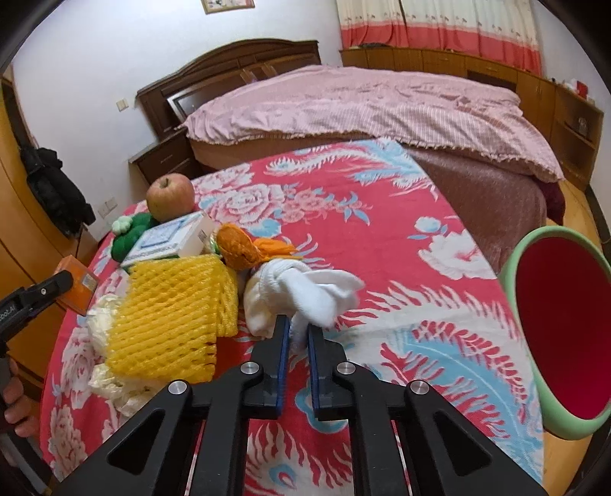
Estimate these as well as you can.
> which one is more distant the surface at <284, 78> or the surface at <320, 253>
The surface at <284, 78> is deeper.
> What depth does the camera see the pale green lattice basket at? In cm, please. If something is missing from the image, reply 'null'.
null
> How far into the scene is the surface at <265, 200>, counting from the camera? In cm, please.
Maybe 27.4 cm.
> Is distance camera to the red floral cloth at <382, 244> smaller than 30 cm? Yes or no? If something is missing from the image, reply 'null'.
Yes.
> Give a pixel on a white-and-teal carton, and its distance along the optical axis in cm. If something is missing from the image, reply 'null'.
<172, 236>, 16.4 cm
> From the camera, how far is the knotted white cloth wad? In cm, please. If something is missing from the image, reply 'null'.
12.3 cm, roughly.
